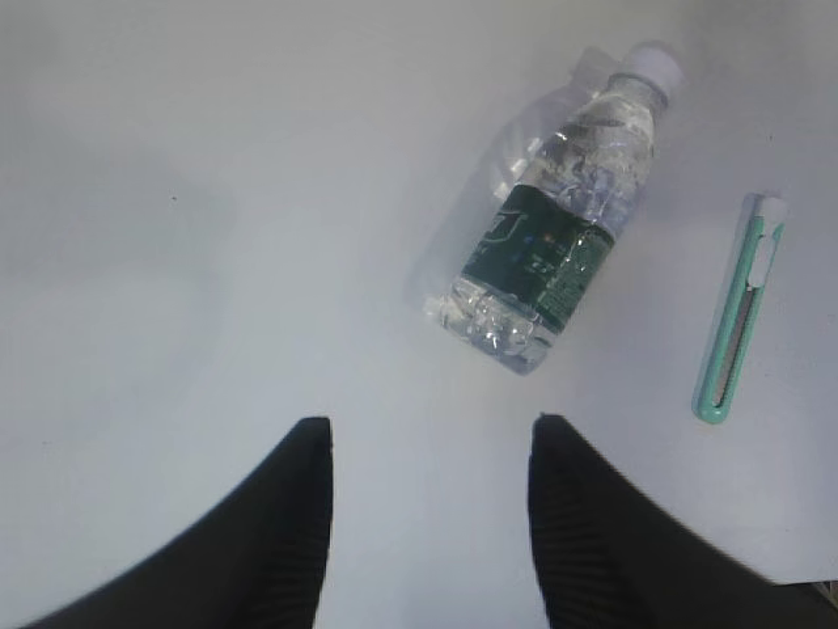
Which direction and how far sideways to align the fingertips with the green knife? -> Right 17.1 cm.
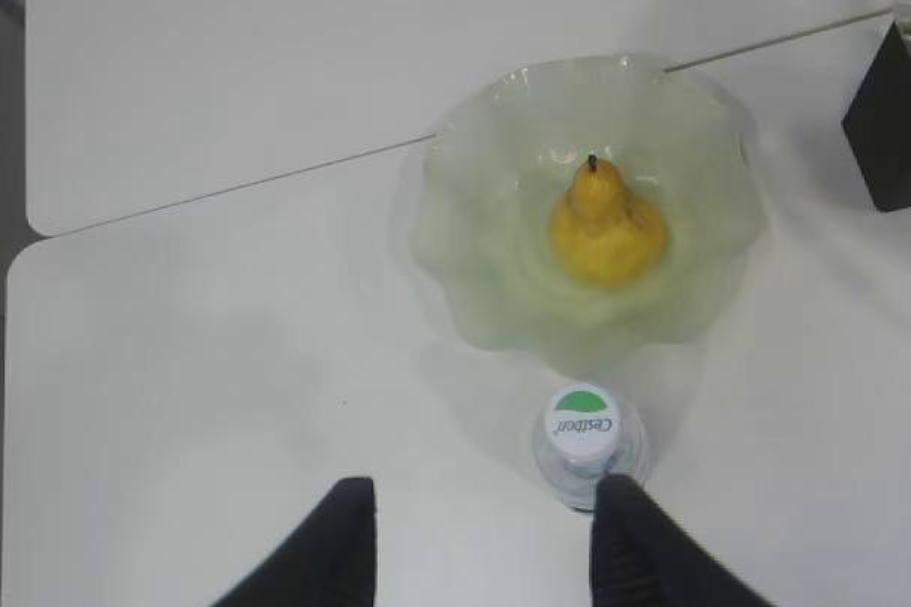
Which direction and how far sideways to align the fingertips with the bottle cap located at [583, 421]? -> Right 4.4 cm.
